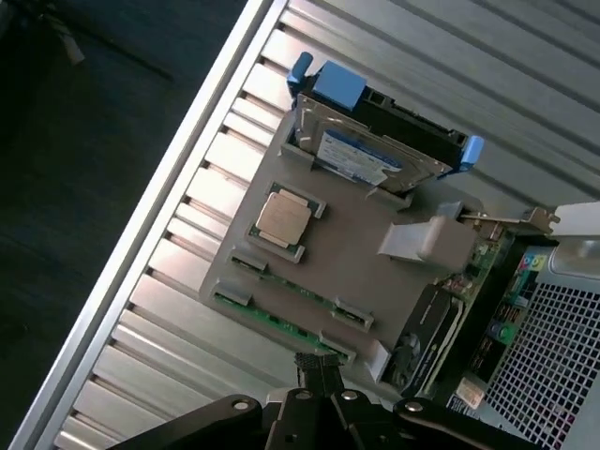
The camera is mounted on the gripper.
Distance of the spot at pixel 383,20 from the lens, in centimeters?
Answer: 37.6 centimeters
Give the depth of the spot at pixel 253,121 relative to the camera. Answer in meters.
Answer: 0.370 meters
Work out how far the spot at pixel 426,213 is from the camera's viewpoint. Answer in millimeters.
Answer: 362 millimeters
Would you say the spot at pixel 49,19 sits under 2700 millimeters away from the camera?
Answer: yes
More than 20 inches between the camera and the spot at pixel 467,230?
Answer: no
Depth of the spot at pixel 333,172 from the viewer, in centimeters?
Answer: 36.3 centimeters
